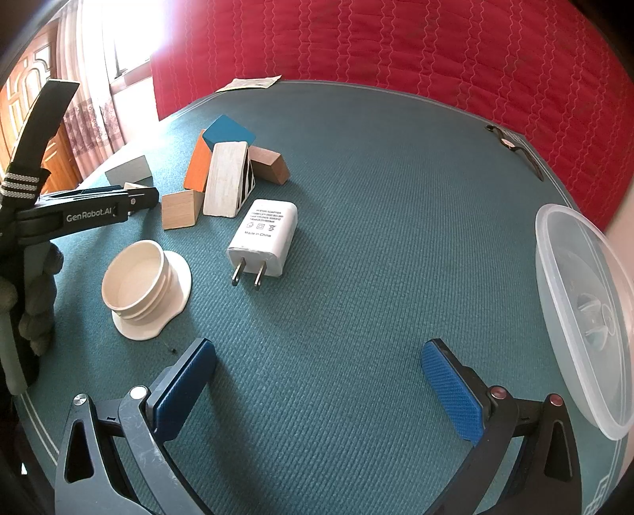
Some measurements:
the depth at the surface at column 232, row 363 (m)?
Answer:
Approx. 0.110 m
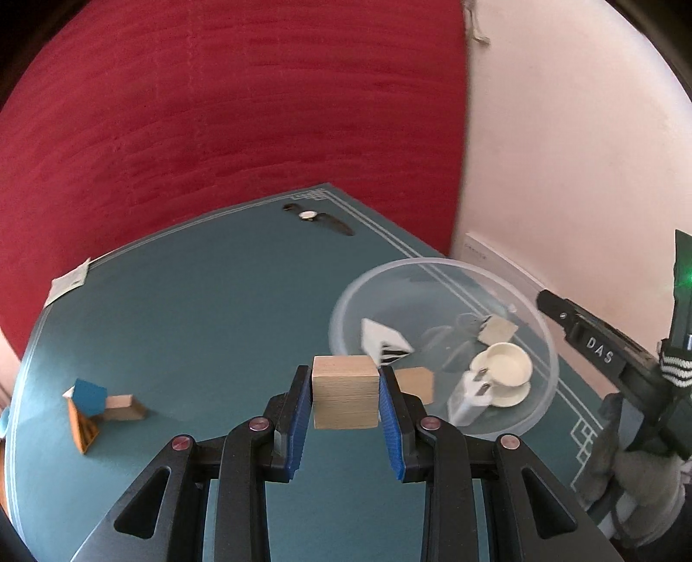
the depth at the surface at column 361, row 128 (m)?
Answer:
Approx. 0.558 m
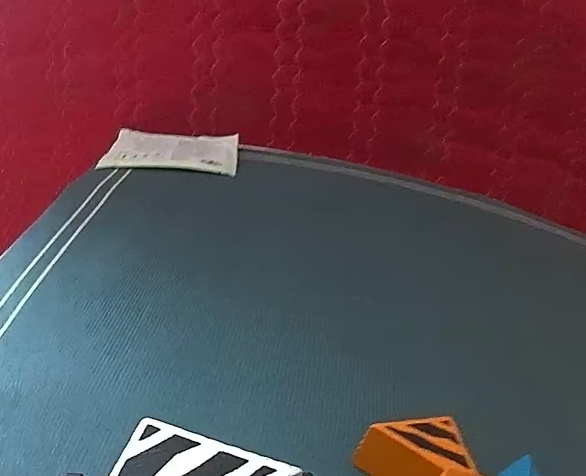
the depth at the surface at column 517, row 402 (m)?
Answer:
Approx. 0.245 m
